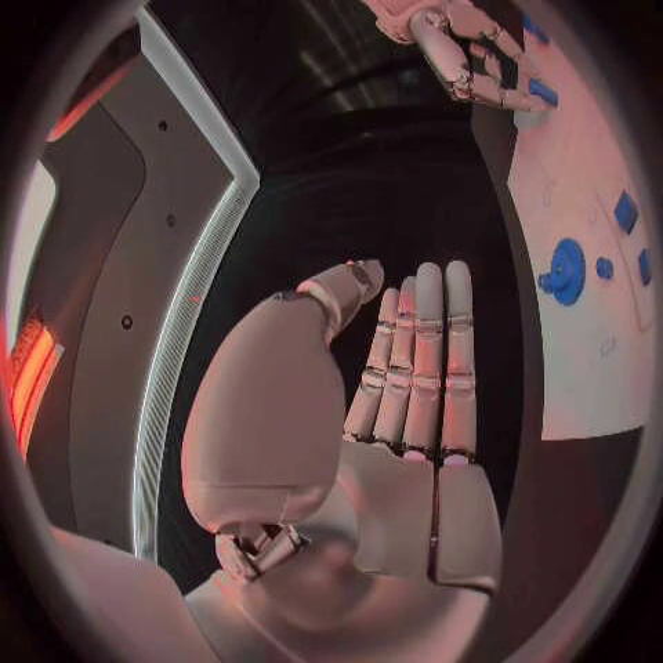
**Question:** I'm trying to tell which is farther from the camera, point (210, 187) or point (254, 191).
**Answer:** point (254, 191)

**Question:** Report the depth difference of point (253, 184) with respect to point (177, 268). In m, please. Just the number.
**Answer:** 0.39

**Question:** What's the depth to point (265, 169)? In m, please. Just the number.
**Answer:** 1.50

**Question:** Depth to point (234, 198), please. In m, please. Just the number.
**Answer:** 1.37

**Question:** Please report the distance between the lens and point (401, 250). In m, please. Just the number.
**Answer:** 0.73

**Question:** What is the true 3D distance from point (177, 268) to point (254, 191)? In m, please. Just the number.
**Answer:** 0.92

